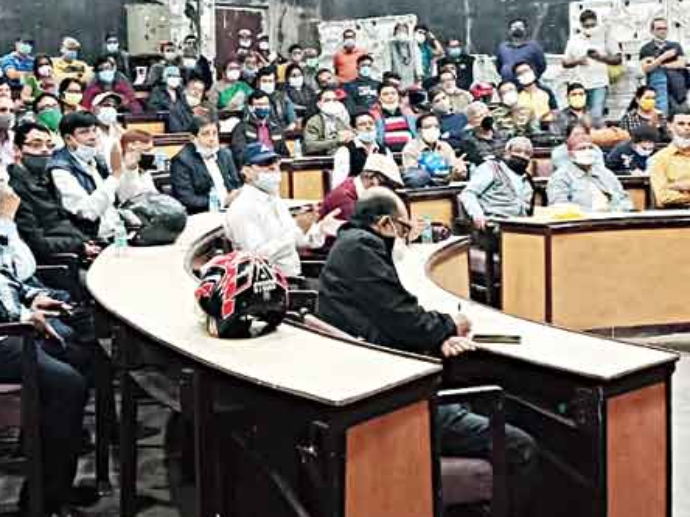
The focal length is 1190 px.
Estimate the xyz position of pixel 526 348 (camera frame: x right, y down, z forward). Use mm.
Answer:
(648, 324, 4331)

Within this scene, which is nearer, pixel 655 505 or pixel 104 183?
pixel 655 505

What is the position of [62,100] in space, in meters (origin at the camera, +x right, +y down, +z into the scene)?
(-2.90, -1.63, 12.16)

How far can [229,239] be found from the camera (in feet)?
22.6

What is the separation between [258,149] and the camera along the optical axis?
277 inches

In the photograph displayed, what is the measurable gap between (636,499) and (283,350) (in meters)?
1.31

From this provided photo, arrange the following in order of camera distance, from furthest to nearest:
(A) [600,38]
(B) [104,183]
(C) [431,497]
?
1. (A) [600,38]
2. (B) [104,183]
3. (C) [431,497]

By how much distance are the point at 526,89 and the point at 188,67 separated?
4.92m

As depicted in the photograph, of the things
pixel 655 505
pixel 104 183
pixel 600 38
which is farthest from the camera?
pixel 600 38

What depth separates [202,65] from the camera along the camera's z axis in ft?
54.0

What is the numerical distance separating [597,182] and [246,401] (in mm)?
6369

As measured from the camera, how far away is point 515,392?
14.3 ft

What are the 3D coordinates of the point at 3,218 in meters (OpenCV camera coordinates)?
(-1.82, -0.22, 6.29)

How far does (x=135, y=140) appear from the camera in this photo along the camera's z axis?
8064 mm

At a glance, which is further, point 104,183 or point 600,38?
point 600,38

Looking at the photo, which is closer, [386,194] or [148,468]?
[386,194]

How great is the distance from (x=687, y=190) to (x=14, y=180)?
5.38m

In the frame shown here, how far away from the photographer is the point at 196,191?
28.8 feet

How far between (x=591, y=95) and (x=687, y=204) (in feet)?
22.9

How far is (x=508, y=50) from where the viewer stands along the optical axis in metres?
16.0

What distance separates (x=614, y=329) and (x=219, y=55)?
14.1 m

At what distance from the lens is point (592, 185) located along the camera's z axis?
31.0 feet

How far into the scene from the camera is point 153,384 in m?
4.37
